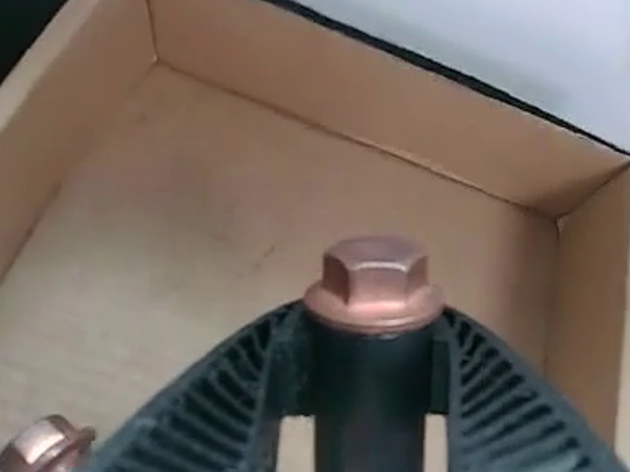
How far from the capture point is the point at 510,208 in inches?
9.09

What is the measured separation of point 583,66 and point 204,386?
169 millimetres

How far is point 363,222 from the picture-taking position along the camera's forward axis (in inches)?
8.42

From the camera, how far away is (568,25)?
0.700ft

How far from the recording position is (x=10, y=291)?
0.19 metres

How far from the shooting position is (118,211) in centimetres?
20.0

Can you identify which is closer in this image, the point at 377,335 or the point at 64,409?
the point at 377,335

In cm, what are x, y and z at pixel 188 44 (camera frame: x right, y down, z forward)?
(-3.7, -5.6, 21.7)

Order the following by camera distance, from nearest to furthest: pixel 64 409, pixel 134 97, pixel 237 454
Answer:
pixel 237 454 → pixel 64 409 → pixel 134 97

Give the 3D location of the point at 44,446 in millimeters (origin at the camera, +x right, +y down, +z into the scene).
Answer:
(-58, 45, 169)

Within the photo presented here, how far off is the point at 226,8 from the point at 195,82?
0.03 metres

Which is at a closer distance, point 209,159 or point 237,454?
point 237,454

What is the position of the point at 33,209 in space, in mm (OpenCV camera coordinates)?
(-71, -7, 196)

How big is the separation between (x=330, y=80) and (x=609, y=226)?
0.292ft

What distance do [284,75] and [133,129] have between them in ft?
0.15

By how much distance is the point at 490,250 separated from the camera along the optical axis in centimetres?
22.0

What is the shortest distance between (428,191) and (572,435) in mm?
135

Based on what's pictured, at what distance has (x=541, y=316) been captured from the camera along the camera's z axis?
0.21 m

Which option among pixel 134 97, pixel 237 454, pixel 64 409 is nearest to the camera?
pixel 237 454

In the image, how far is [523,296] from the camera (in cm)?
21.5

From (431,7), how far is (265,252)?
9.4 cm

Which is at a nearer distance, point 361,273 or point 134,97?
point 361,273

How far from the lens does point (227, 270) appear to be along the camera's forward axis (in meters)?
0.20
